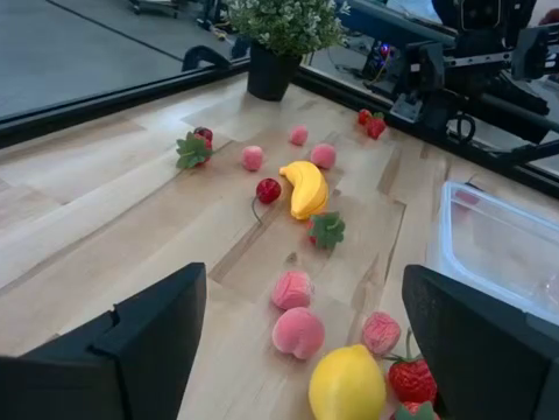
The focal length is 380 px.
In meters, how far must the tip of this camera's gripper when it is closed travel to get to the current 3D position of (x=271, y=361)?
0.14

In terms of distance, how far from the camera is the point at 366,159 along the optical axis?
1.523ft

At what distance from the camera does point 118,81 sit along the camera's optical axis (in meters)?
2.48

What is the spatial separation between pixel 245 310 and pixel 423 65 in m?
0.42

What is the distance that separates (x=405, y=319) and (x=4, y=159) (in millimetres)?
348

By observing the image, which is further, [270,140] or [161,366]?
[270,140]

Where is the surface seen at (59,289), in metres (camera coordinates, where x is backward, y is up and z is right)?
(-0.231, -0.050, -0.137)

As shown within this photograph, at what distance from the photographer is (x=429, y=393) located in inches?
9.15

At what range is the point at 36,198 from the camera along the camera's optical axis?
0.930 ft

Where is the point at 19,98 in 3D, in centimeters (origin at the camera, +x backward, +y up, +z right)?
(-203.8, 61.3, -143.5)

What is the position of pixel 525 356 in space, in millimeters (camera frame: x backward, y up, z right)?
(-63, -24, 41)

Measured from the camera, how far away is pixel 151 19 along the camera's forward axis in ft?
12.05

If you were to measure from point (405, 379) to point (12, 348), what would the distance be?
0.23 m

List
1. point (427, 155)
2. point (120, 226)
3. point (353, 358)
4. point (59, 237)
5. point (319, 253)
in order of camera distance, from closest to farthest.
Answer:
point (353, 358), point (59, 237), point (120, 226), point (319, 253), point (427, 155)

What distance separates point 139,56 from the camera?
9.491 ft

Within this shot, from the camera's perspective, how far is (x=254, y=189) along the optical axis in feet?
1.18

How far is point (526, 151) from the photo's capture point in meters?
0.63

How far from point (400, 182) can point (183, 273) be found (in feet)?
1.25

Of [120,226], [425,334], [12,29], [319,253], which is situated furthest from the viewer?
[12,29]

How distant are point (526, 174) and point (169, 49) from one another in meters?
3.17

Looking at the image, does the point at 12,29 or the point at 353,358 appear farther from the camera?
the point at 12,29

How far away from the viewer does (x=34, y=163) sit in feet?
1.02

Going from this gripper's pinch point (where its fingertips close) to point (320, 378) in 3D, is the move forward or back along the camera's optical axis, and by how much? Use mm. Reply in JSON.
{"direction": "forward", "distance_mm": 93}

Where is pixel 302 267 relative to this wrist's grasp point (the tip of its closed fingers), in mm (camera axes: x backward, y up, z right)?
(-186, -25, 10)

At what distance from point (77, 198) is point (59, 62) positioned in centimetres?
274.3

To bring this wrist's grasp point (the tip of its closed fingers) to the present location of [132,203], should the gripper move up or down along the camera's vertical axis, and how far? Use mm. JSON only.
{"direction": "up", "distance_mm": 25}

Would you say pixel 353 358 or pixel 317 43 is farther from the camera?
pixel 317 43
